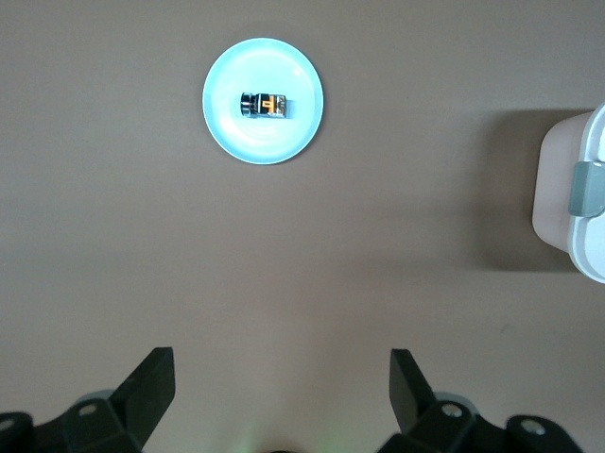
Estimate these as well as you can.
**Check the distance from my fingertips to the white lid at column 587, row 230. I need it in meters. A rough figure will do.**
~0.45 metres.

